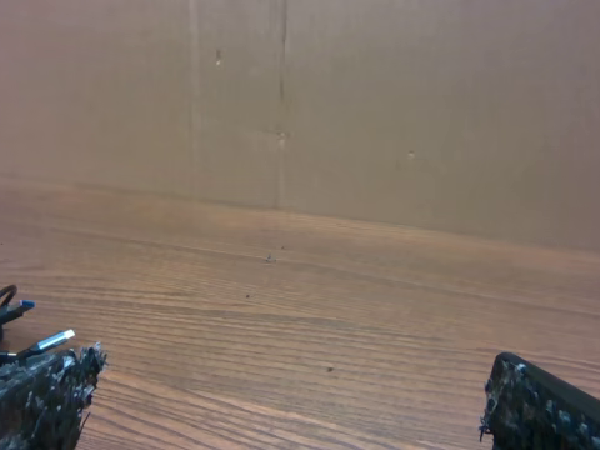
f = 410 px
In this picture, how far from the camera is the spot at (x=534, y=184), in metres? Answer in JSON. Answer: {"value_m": 0.558}
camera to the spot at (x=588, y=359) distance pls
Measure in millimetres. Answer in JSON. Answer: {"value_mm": 374}
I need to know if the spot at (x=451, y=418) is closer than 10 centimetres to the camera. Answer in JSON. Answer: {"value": false}
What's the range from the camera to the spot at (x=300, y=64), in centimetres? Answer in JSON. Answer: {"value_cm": 57.1}
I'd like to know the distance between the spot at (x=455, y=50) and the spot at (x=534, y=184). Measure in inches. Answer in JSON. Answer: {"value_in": 8.3}
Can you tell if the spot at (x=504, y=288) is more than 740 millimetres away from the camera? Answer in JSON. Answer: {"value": false}
